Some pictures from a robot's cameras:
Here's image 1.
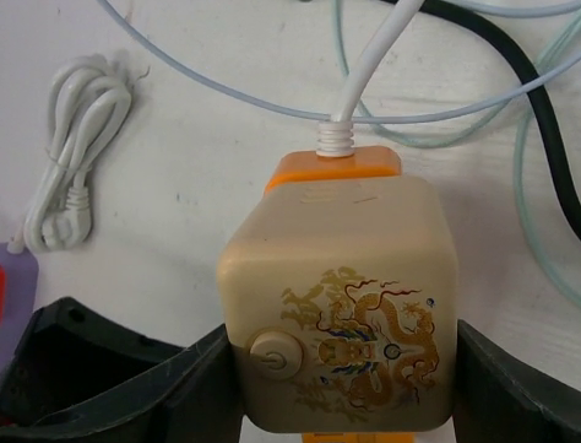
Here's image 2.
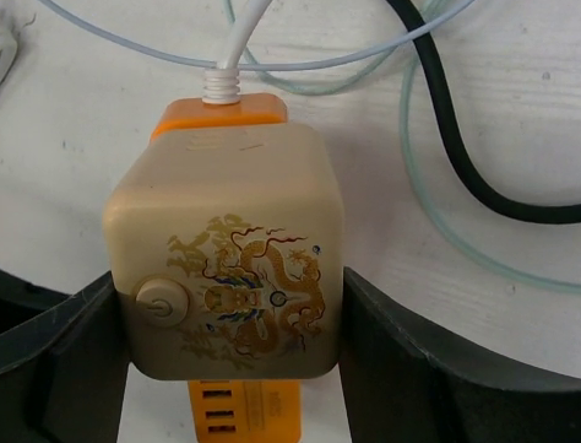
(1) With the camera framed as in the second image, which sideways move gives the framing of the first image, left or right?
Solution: left
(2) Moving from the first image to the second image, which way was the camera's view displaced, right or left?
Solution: right
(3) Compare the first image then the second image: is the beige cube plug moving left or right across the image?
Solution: left
